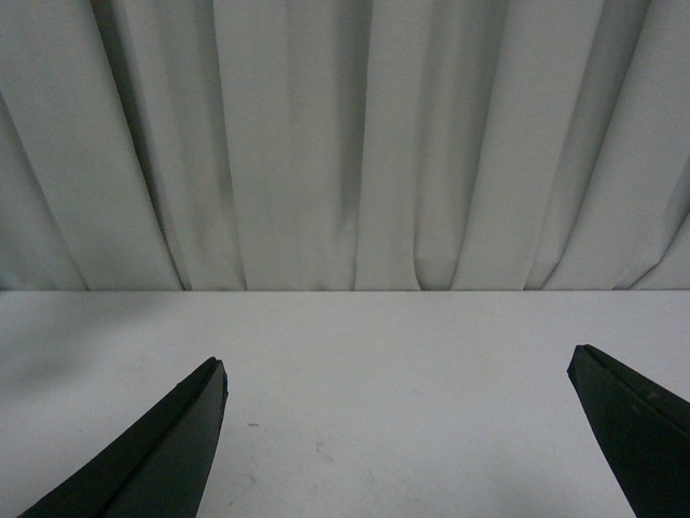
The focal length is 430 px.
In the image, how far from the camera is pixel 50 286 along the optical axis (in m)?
0.58

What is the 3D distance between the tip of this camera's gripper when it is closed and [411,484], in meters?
0.29

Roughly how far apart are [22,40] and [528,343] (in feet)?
1.94

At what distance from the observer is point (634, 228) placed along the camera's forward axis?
1.615 ft

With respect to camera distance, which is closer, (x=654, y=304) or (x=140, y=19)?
(x=140, y=19)

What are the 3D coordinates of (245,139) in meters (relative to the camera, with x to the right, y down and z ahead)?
(-0.101, -0.126, 0.434)

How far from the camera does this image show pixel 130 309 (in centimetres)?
54.7

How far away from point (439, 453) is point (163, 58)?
438mm

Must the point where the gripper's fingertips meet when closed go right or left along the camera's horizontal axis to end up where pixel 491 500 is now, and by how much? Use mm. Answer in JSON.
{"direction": "right", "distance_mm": 107}

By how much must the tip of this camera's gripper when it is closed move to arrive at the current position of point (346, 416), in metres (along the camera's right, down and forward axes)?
(-0.007, 0.121, 0.304)

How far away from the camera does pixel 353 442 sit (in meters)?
0.38

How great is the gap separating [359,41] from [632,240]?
1.272 feet

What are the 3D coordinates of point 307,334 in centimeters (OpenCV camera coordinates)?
(-4.4, 8.2, 50.7)

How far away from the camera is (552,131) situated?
41.9 centimetres

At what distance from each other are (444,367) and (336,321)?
0.462 feet

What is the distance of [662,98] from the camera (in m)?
0.40

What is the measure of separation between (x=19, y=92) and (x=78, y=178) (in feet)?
0.31

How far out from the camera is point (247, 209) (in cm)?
48.6

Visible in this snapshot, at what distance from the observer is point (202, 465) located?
0.09m

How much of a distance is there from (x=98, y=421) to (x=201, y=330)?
0.14 meters

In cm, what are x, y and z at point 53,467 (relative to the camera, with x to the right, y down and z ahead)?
(-24.8, 17.3, 36.1)

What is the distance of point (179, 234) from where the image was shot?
51.4 cm

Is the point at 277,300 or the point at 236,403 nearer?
the point at 236,403

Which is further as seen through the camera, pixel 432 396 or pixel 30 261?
pixel 30 261

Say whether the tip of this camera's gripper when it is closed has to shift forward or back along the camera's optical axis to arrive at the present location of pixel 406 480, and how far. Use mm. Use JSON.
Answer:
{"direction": "forward", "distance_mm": 248}
